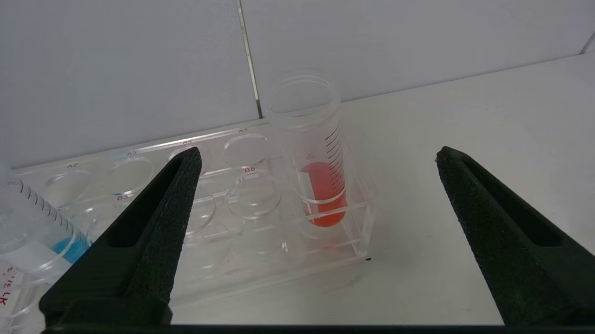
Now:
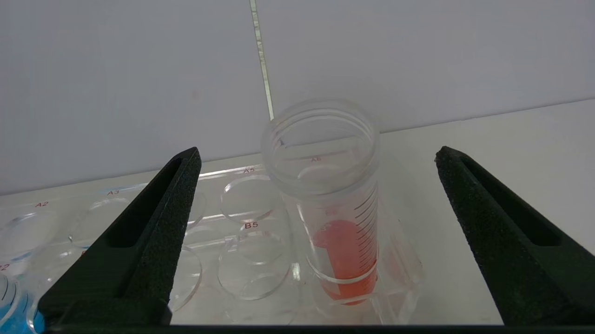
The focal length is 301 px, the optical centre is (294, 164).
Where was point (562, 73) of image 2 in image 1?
[503, 43]
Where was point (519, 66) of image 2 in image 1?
[467, 38]
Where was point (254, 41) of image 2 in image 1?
[237, 20]
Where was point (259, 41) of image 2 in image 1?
[241, 20]
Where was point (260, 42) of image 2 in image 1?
[242, 21]
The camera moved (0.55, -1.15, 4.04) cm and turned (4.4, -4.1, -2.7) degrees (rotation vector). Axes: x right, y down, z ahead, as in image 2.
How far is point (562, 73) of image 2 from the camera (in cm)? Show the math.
In image 1: (503, 43)
Lens distortion: small
Without the rotation = (503, 43) rotated by (-4.4, 4.1, 2.7) degrees = (536, 74)
Shift in x = 536 - 562 = -26 px
Pixels from centre = 536 - 294 = 242 px
Depth = (focal length * move right - pixels from centre * move ahead) / shift = (301 * 0.55 - 242 * 4.04) / (-26) = (165.55 - 977.68) / (-26) = -812.13 / (-26) = 31.2 cm
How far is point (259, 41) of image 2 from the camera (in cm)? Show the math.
In image 1: (241, 20)
Lens distortion: small
Without the rotation = (241, 20) rotated by (-4.4, 4.1, 2.7) degrees = (270, 47)
Shift in x = 270 - 259 = 11 px
Pixels from centre = 270 - 294 = -24 px
Depth = (focal length * move right - pixels from centre * move ahead) / shift = (301 * 0.55 - (-24) * 4.04) / 11 = (165.55 - (-96.96)) / 11 = 262.51 / 11 = 23.9 cm
